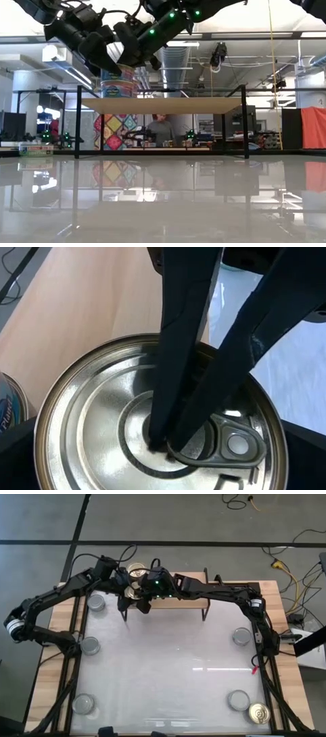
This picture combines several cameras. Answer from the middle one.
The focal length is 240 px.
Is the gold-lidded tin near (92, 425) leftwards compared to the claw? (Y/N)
Y
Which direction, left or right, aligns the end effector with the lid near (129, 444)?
left
